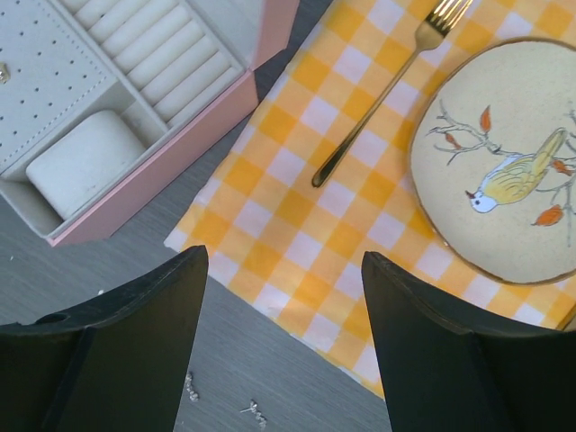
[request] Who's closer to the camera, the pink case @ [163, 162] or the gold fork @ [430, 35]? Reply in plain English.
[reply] That would be the pink case.
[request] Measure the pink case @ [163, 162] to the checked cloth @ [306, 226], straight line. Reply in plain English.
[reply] 12.7 cm or so.
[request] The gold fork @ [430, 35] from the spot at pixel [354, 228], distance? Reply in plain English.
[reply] 17.4 cm or so.
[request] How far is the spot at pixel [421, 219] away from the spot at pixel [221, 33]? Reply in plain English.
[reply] They're about 21.3 cm apart.
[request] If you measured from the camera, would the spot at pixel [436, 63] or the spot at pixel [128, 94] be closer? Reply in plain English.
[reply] The spot at pixel [128, 94] is the nearer one.
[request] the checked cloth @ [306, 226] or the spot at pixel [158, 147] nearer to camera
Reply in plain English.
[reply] Closer: the spot at pixel [158, 147]
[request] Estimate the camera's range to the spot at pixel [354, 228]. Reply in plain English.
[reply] Roughly 30.4 cm.
